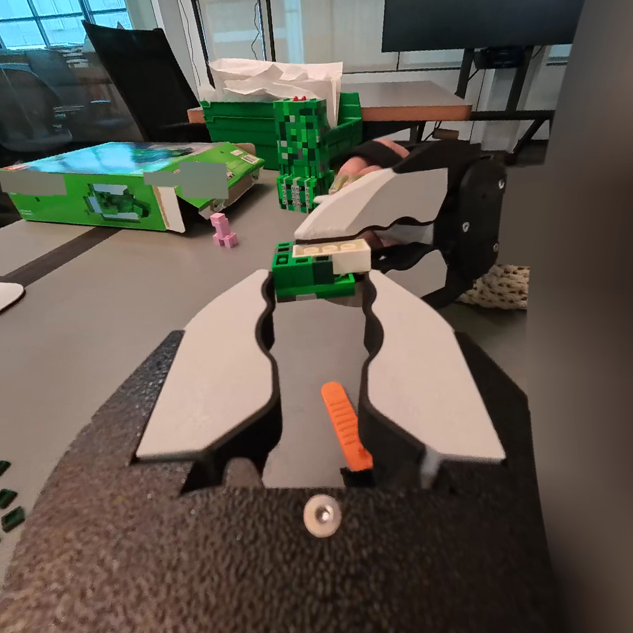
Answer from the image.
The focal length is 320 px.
i need the depth for the spot at pixel (472, 205) -> I'd estimate 7.0 inches.
State how much farther from the camera the spot at pixel (130, 88) is than the spot at pixel (72, 214). -> Just about 26.1 inches.
Does the camera see the spot at pixel (308, 173) at a greater distance than the spot at pixel (428, 386)? Answer yes or no. -> yes
